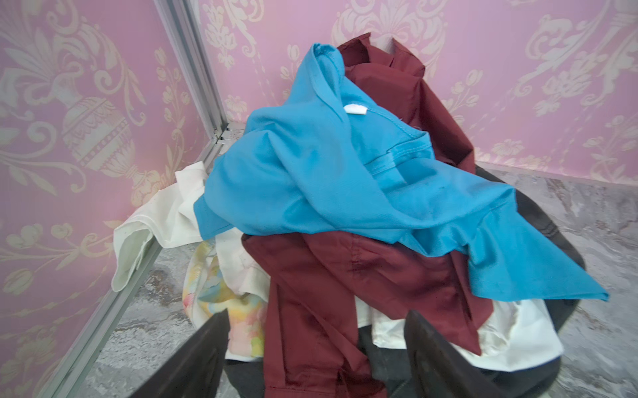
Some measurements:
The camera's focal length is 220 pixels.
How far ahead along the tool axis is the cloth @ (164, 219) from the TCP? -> ~22.4cm
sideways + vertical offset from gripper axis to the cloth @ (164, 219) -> left: 22.2cm, down: 9.1cm
